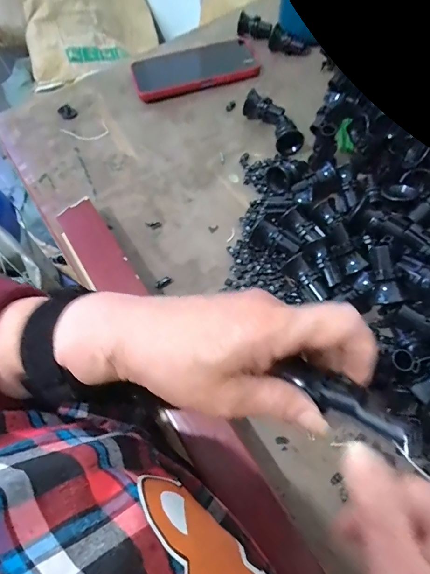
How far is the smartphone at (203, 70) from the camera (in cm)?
50.7
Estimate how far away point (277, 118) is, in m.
0.42
